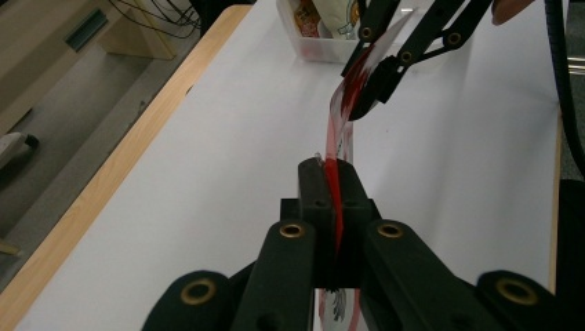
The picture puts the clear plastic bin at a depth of 44 cm.
